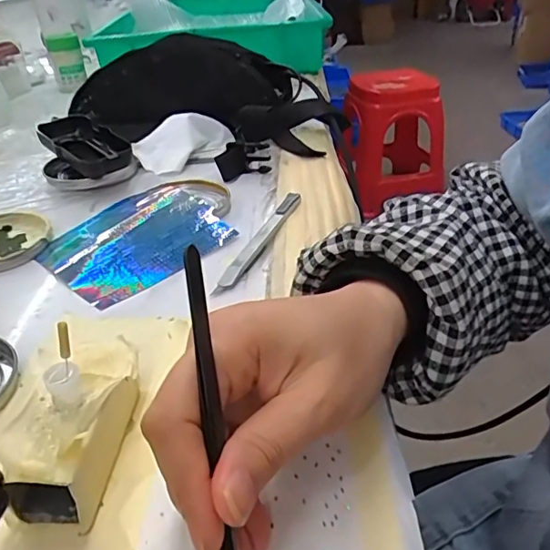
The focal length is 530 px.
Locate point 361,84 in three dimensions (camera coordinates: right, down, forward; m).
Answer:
(0.328, -0.719, 2.014)

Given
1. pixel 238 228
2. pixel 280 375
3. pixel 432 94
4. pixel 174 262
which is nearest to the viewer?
pixel 280 375

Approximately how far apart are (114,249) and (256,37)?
1.617ft

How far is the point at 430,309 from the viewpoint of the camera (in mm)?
260

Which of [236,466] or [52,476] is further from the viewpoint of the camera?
[52,476]

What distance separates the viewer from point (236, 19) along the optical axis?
1215 mm

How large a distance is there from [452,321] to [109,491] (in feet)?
0.556

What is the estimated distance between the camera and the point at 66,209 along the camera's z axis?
0.474m

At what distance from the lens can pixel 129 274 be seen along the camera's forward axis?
37.4 centimetres

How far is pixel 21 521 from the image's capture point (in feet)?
0.708

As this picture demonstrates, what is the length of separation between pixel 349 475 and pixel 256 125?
1.332 ft

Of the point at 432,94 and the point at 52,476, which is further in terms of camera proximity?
the point at 432,94

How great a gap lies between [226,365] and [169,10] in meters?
1.200

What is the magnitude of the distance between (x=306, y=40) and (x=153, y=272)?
22.82 inches

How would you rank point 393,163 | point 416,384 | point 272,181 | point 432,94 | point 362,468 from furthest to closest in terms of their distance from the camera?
point 393,163
point 432,94
point 272,181
point 416,384
point 362,468

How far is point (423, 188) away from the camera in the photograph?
6.961 ft

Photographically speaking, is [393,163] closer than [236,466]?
No

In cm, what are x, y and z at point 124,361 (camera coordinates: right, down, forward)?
(-7.0, 4.0, 24.7)

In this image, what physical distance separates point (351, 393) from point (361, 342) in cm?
2.1

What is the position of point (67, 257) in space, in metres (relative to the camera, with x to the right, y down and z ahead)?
(-0.154, -0.013, 0.396)

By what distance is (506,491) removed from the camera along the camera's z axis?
0.397 m

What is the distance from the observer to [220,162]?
50.0cm

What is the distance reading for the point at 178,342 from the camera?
0.312 m
